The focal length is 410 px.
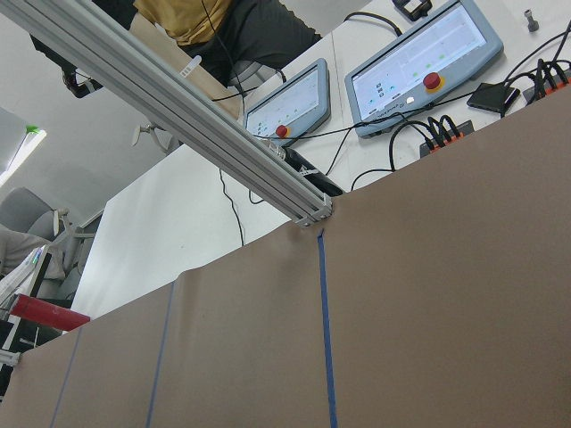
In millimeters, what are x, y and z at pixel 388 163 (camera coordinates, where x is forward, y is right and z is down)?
(784, 194, -93)

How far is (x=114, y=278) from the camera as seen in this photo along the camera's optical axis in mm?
1358

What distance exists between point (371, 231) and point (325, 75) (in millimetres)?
563

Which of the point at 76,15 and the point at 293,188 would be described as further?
the point at 293,188

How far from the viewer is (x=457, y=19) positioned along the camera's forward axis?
2.622 feet

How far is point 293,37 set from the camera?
1360 mm

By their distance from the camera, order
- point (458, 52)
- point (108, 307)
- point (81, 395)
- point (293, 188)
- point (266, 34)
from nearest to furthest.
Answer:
point (293, 188)
point (458, 52)
point (81, 395)
point (108, 307)
point (266, 34)

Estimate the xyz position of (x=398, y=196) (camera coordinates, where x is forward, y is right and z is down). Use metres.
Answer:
(0.597, 0.162, -0.023)

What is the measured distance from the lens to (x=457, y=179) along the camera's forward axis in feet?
1.785

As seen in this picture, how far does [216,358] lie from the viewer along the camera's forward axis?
0.694 m

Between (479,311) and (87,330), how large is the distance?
0.975 m

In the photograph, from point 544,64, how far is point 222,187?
81.8cm

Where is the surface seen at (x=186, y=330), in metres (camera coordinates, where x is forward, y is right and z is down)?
(0.789, -0.192, 0.225)

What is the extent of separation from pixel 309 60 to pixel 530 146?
80.4cm

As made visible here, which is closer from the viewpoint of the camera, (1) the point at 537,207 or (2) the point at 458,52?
(1) the point at 537,207

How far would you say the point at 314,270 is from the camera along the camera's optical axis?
63.7 centimetres

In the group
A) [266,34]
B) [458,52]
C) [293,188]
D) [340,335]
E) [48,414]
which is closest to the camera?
[340,335]

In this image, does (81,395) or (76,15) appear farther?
(81,395)

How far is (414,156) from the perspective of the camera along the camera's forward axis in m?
0.749

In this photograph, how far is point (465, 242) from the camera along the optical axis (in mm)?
495

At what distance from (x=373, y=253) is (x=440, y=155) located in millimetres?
167

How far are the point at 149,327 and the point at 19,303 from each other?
1.921 ft

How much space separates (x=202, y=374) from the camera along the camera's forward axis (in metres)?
0.699
